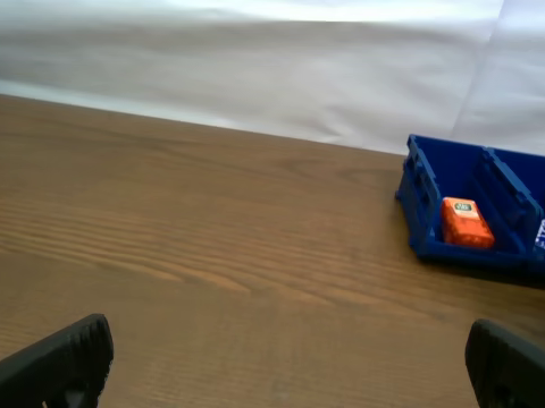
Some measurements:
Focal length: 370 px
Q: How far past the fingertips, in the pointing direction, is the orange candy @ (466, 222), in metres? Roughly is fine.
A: roughly 0.27 metres
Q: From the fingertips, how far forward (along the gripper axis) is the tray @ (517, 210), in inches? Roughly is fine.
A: roughly 11 inches
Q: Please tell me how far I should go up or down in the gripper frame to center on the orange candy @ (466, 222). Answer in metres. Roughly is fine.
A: down by 0.11 metres
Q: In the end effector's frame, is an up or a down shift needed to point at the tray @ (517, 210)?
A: down
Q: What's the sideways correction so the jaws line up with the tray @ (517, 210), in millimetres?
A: right by 219 millimetres
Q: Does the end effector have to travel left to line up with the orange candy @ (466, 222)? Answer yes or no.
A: no
